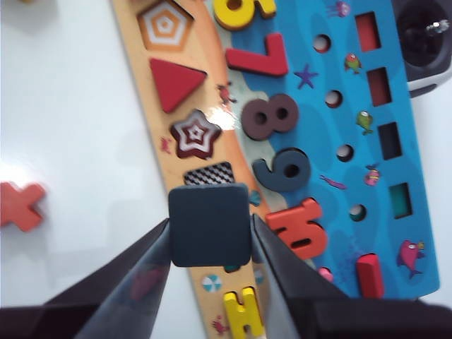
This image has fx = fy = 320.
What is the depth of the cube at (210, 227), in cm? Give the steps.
Actual span: about 3.1 cm
Edges: (209, 185), (211, 266)
Span in the image = sqrt((211 - 209)^2 + (266 - 185)^2) = 81 px
Distance = focal length * actual span / span in the image = 320 * 3.1 / 81 = 12.2 cm
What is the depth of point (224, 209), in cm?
12.1
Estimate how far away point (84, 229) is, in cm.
20.2
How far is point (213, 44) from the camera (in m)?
0.205
